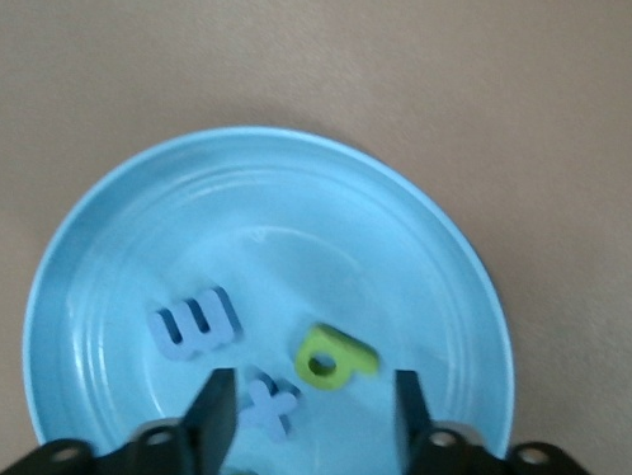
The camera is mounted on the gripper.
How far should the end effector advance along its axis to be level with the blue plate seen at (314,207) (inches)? approximately 1.5 inches
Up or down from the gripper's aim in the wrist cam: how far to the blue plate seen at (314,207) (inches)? up: 2.6 inches
